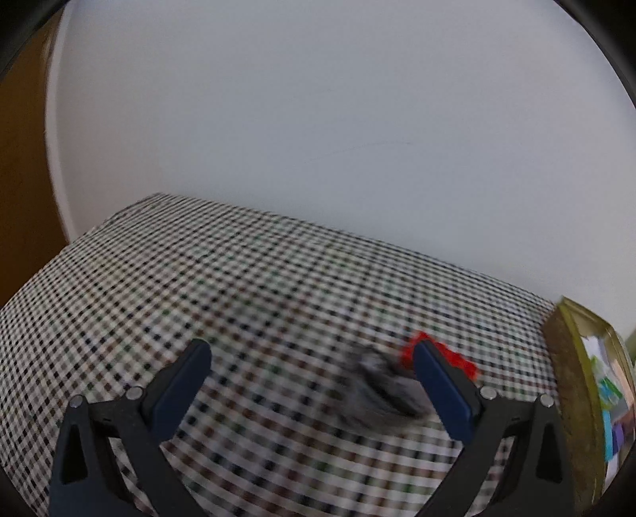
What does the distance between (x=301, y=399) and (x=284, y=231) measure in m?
0.215

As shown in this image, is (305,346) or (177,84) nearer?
(305,346)

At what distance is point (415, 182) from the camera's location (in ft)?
0.876

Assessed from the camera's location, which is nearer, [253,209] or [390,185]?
[390,185]

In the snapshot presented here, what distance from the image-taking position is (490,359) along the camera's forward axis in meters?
0.175

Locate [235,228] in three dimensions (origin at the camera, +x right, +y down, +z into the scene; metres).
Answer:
(-0.097, -0.054, 0.305)

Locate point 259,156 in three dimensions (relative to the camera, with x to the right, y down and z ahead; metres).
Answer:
(-0.072, -0.160, 0.313)

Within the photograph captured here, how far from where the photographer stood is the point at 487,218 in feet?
0.829

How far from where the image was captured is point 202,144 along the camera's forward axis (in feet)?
1.071

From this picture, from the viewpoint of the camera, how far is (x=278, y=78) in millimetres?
242

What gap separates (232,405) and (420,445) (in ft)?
0.412

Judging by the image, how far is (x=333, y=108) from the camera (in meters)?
0.249

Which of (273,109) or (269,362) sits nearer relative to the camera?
(269,362)

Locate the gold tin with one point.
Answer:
[565,378]

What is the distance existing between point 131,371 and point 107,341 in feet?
0.144

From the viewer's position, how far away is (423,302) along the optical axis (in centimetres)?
23.2

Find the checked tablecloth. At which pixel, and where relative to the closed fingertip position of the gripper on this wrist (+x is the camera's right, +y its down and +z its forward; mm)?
(199,278), offset (-109, -26, 93)

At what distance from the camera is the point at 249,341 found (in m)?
0.176

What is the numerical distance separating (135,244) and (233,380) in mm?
230
